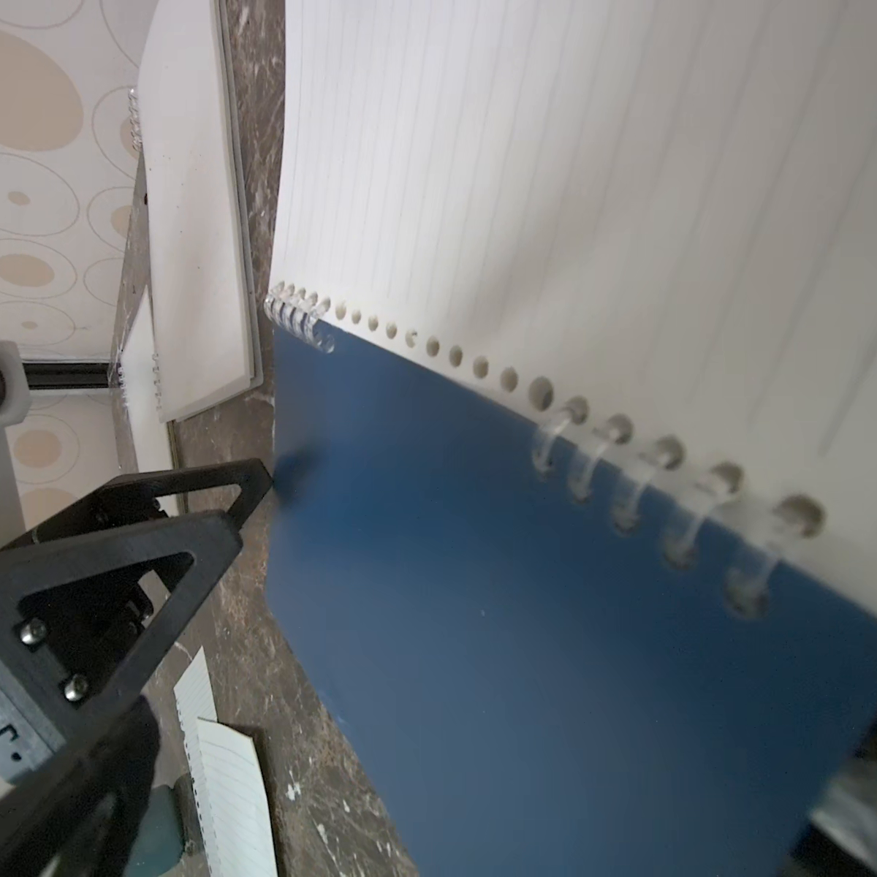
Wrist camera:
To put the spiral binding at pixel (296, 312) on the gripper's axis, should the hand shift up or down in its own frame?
up
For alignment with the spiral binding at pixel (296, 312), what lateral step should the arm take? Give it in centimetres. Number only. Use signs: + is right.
-4.1
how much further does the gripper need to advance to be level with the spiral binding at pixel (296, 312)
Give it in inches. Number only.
5.4
